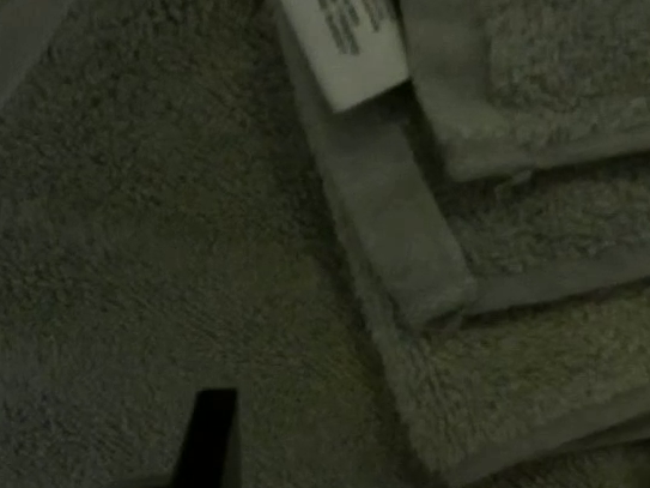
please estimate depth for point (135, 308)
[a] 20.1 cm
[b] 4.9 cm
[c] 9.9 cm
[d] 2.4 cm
a
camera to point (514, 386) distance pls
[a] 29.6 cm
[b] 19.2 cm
b
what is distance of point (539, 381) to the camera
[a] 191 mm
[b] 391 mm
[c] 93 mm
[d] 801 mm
a
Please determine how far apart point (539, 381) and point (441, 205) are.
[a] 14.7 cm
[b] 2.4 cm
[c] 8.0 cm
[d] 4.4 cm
d
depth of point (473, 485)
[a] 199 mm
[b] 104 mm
a
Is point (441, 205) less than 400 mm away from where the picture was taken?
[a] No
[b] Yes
b
